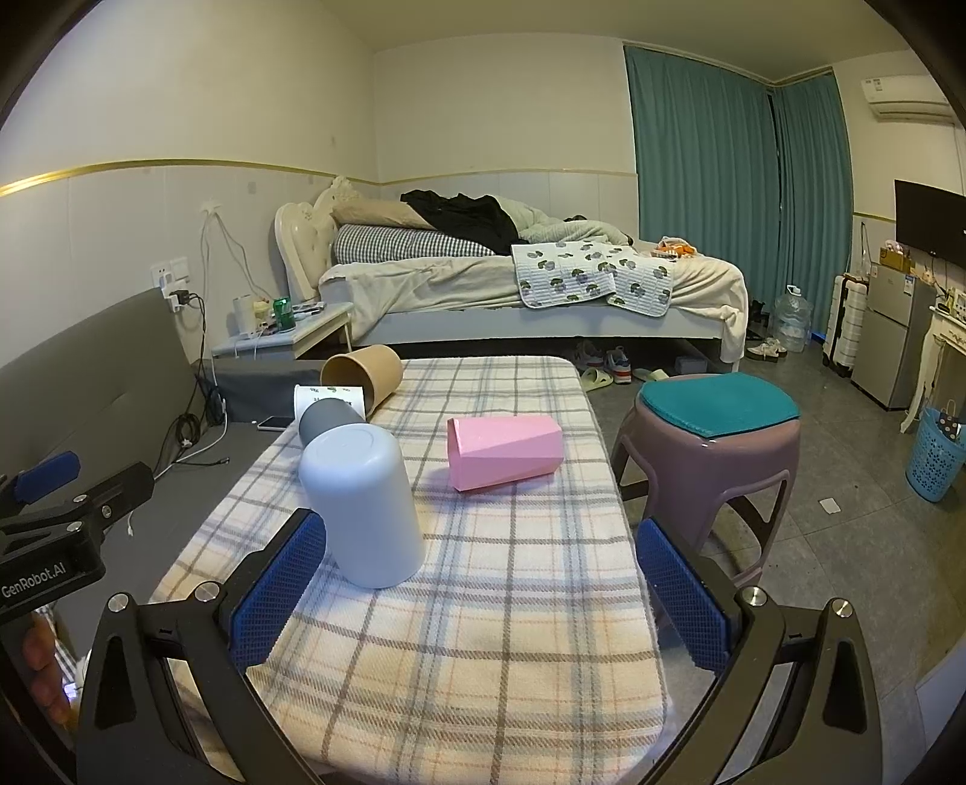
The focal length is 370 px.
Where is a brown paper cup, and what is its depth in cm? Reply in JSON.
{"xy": [374, 369], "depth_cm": 44.9}
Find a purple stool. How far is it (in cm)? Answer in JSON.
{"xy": [695, 475], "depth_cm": 46.0}
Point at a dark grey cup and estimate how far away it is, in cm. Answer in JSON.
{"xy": [330, 412], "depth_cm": 34.0}
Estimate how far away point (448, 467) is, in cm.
36.6
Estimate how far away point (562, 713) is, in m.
0.15
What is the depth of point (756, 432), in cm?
45.1
